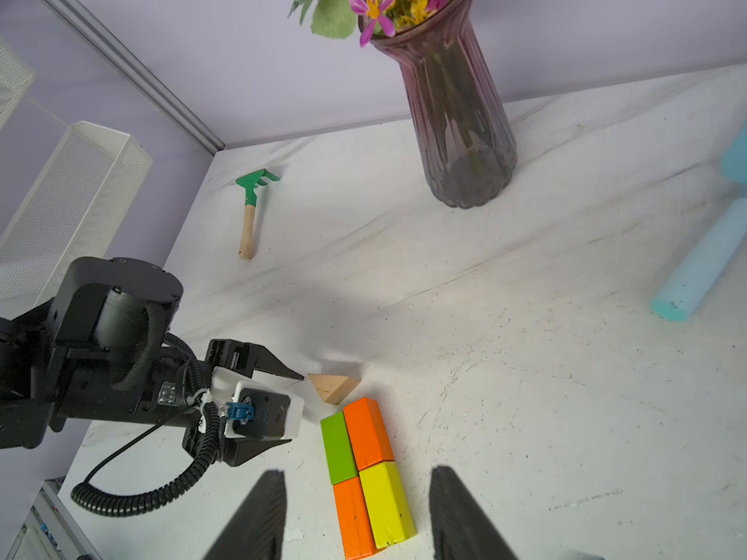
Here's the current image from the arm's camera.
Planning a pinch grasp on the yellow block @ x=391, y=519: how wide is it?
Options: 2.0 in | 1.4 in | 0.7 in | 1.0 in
1.4 in

